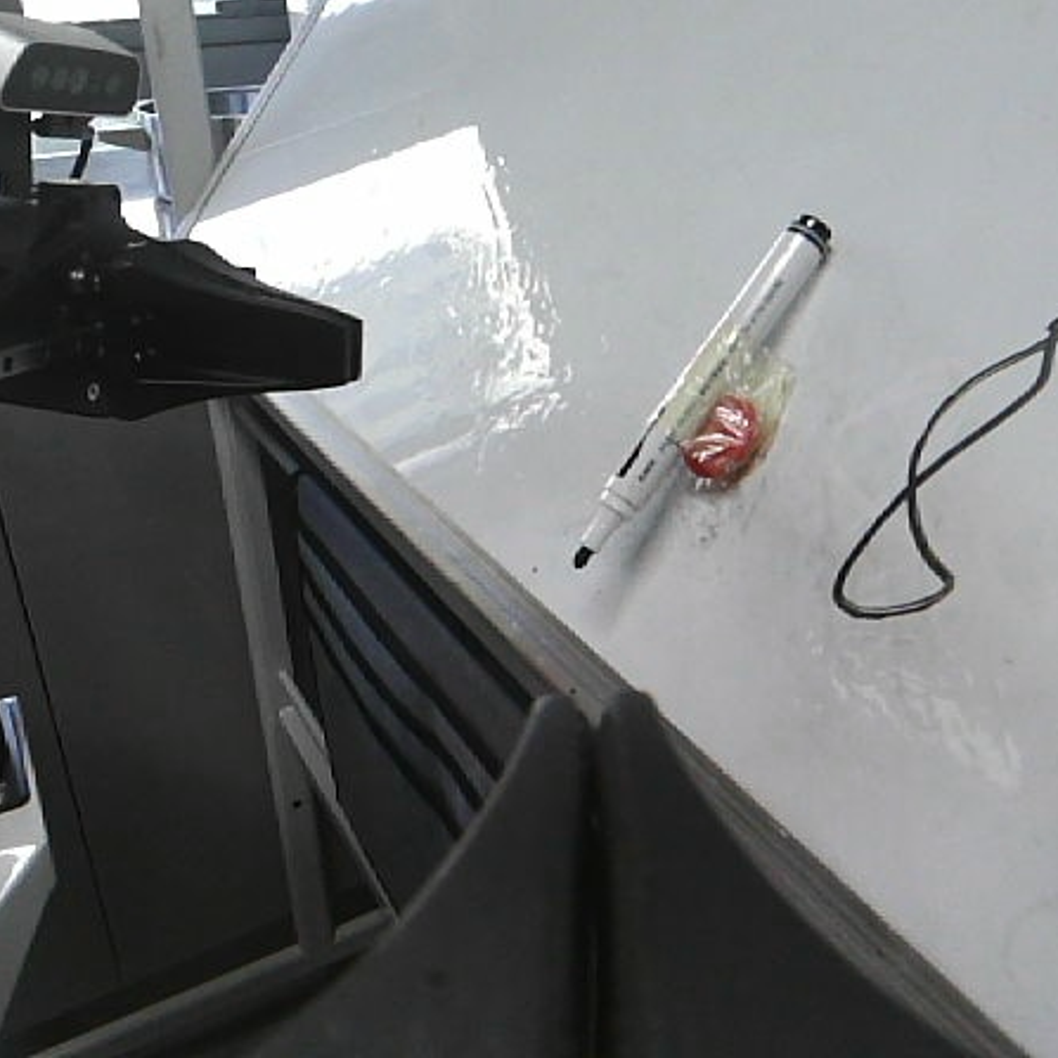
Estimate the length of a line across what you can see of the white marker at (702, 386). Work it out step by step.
True span ~ 14.2 cm
Edges: (576, 563), (820, 223)
Span in the image = sqrt((820 - 576)**2 + (563 - 223)**2) = 418 px
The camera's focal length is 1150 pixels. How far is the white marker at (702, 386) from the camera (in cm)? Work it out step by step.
Depth = focal length * true span / span in the image = 1150 * 14.2 / 418 = 39.1 cm
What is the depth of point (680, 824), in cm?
8.4
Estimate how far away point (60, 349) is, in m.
0.354
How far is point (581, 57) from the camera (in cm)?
54.6
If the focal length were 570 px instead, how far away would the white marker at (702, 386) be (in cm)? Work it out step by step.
Depth = focal length * true span / span in the image = 570 * 14.2 / 418 = 19.4 cm
